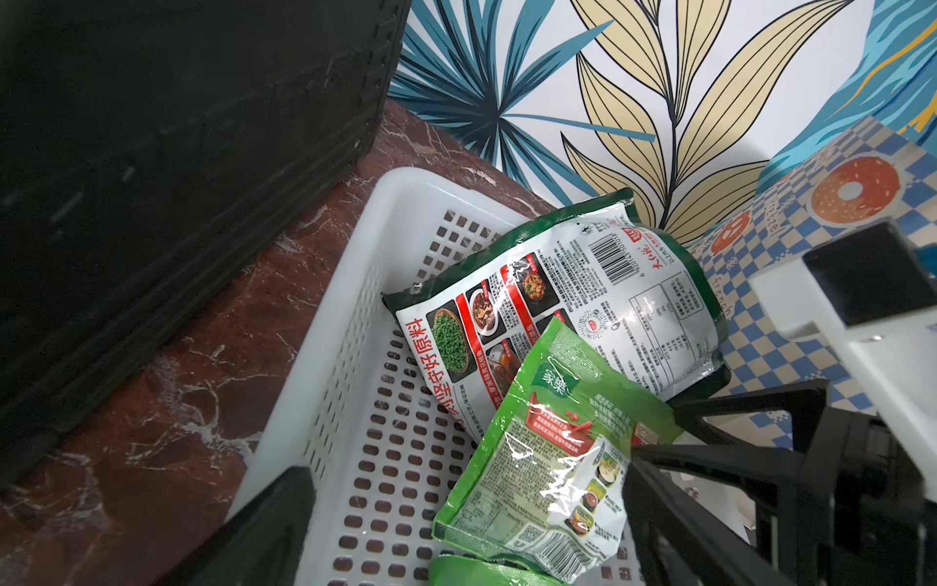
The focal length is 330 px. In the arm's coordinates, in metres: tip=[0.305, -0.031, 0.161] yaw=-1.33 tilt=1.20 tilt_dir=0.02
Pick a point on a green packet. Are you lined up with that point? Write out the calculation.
Green packet: at (558, 457)
Going straight down, the gripper lands at: (348, 524)
Gap right in the picture: about 0.103 m
Gap up in the picture: about 0.031 m
Picture right, in the arm's axes = (cos(yaw), sin(yaw)) = (cos(-1.33), sin(-1.33)) = (0.238, -0.971)
Picture up, in the arm's axes = (-sin(yaw), cos(yaw)) = (0.971, 0.238)
Move = gap right * picture right + gap up * picture up = 0.103 * (0.238, -0.971) + 0.031 * (0.971, 0.238) = (0.055, -0.093) m
Target = tip + move = (0.305, -0.031) + (0.055, -0.093) = (0.360, -0.124) m
Distance to move = sqrt(0.055^2 + (-0.093)^2) = 0.108 m
Lined up (within 0.02 m)? 0.108 >= 0.02, so no
